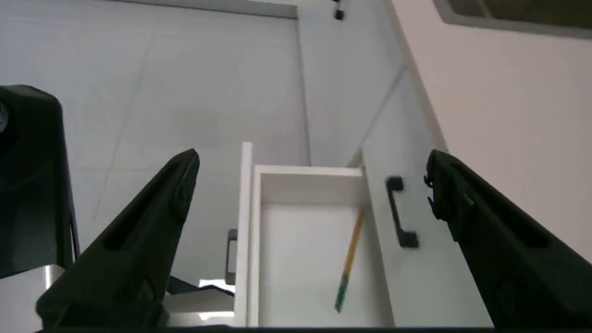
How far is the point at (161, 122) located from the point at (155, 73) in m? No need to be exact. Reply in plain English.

Close to 0.3 m.

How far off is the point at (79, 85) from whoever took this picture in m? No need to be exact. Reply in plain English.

Around 1.3 m.

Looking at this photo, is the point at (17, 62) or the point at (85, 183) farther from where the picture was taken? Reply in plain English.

The point at (17, 62) is deeper.

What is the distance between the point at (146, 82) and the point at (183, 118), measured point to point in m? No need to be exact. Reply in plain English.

0.3 m or so.

